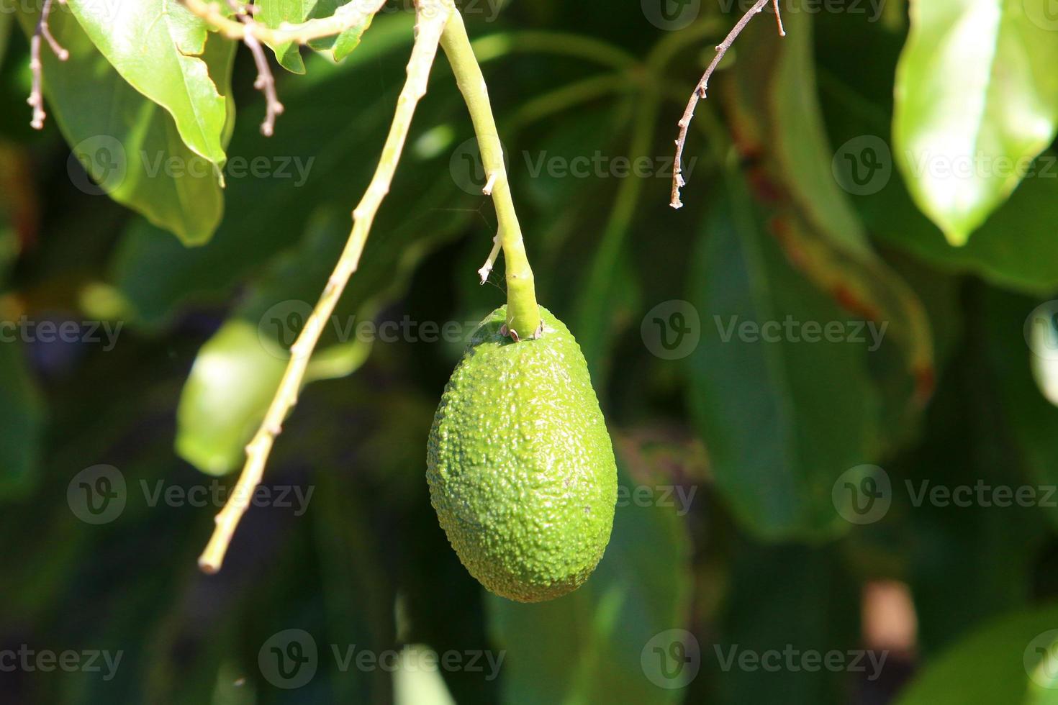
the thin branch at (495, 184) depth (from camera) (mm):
480
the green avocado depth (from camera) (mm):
504
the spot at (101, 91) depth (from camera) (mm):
644
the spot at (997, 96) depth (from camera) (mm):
635
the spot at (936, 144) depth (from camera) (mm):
625
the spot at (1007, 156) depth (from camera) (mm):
633
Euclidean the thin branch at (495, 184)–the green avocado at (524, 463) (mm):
88
